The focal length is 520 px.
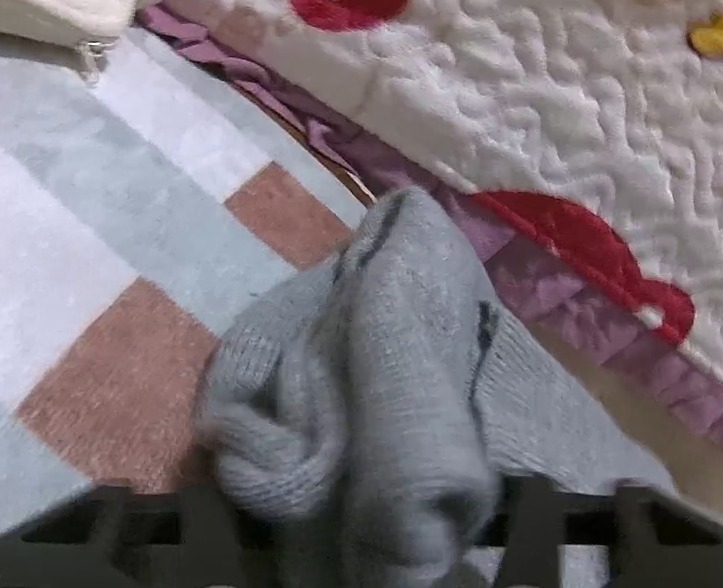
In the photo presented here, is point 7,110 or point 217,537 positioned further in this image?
point 7,110

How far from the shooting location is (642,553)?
6.4 cm

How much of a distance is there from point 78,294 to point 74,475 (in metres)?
0.059

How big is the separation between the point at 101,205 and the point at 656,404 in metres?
0.400

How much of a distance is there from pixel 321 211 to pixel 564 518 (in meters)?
0.218

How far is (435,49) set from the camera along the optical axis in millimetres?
280

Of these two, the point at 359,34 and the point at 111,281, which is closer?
the point at 111,281

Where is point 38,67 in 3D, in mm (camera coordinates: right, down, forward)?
(-145, -105, 185)

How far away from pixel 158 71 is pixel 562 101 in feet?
0.756

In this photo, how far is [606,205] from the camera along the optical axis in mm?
301

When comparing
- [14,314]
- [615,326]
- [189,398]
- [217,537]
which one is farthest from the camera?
[615,326]

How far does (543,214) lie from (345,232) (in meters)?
0.129

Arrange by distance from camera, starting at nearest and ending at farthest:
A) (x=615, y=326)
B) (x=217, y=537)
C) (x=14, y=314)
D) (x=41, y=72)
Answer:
(x=217, y=537) < (x=14, y=314) < (x=41, y=72) < (x=615, y=326)

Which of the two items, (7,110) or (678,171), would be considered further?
(678,171)

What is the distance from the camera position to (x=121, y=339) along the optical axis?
0.487 ft

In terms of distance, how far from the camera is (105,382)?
0.446ft

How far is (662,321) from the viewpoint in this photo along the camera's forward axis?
1.077 ft

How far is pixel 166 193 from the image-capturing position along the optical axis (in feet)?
0.659

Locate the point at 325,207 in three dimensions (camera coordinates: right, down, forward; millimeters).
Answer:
(-19, -47, 281)

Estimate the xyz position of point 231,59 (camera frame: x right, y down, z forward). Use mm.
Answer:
(-80, -145, 289)

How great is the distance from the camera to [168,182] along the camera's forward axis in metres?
0.205

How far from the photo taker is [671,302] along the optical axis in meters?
0.320

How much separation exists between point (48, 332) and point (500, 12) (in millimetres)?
276
